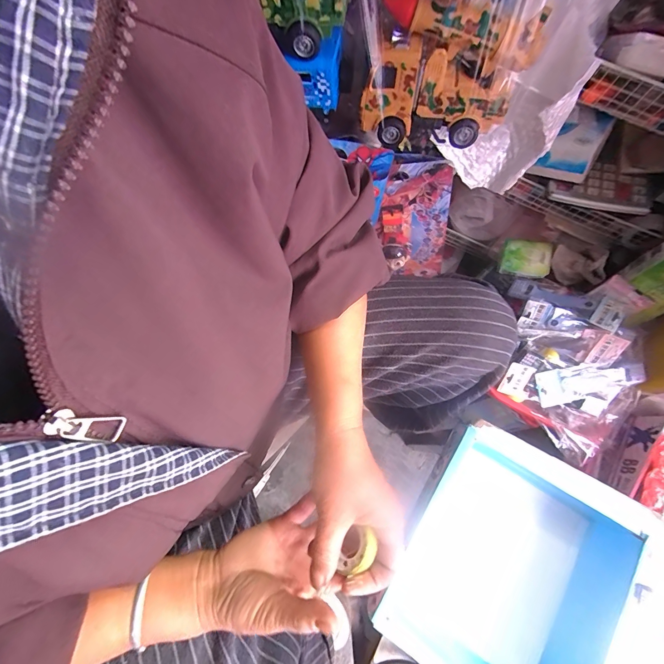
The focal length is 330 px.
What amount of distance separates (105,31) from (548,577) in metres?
0.520

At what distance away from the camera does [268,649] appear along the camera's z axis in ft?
1.172

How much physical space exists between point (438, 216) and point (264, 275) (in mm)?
385

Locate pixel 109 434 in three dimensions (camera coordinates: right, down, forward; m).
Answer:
(-0.104, 0.048, 0.155)

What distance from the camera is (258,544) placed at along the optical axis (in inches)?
11.87

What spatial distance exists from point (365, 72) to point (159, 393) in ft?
1.197

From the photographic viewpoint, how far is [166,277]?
162 mm

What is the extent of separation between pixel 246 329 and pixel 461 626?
38.5 cm

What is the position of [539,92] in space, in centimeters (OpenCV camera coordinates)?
(22.9, -26.4, 36.4)

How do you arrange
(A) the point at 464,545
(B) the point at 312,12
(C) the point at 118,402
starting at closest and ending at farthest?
(C) the point at 118,402 < (B) the point at 312,12 < (A) the point at 464,545

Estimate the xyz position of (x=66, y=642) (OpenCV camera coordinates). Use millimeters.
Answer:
(-185, 216, 230)

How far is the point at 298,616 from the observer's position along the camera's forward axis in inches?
9.35

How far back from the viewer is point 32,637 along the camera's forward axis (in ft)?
0.721

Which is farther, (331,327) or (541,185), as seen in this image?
(541,185)

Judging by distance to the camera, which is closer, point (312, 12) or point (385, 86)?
point (312, 12)

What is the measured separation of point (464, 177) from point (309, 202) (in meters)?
0.299

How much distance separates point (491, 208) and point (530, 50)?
28.7 centimetres

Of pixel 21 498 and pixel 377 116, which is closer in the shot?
pixel 21 498

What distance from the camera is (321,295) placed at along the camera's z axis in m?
0.291

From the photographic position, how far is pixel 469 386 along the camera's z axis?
0.402 metres

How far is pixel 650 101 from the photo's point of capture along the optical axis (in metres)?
0.364

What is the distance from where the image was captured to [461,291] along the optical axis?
0.368 metres

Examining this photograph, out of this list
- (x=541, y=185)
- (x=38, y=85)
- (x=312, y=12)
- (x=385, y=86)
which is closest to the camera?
(x=38, y=85)
